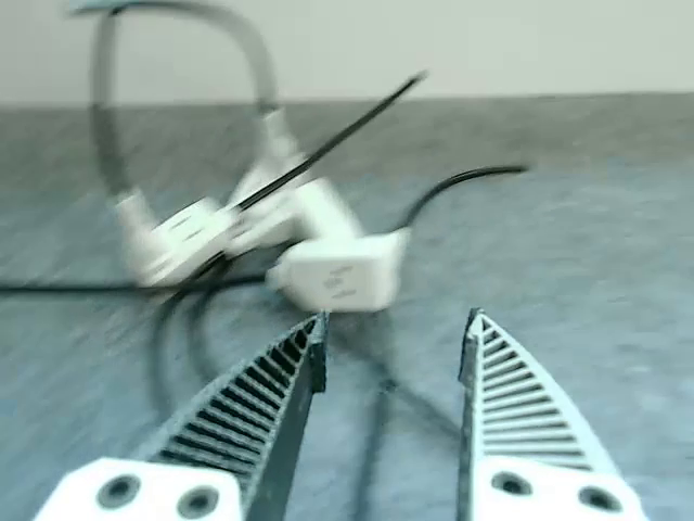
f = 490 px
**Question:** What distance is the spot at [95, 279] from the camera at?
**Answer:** Roughly 273 mm.

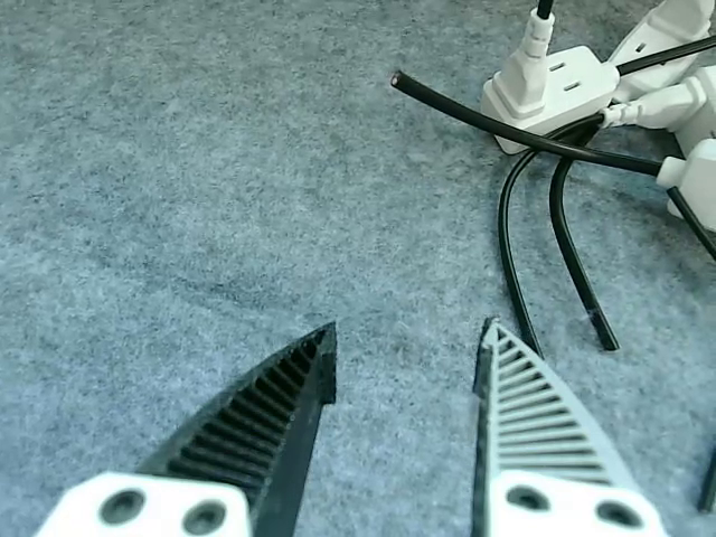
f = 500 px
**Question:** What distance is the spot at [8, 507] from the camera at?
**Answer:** Roughly 160 mm.

